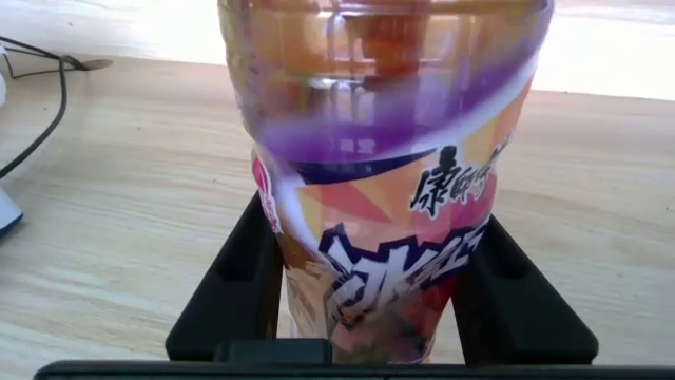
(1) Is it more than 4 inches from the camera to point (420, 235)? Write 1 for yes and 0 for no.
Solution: 0
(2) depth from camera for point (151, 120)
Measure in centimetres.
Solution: 37.2 centimetres or so.
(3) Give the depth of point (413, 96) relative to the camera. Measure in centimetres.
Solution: About 5.8 centimetres from the camera.
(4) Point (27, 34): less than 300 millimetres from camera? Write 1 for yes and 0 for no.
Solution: 0
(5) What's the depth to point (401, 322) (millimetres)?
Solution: It's about 89 millimetres away.
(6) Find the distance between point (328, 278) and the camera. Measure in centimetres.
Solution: It's 8.2 centimetres away.
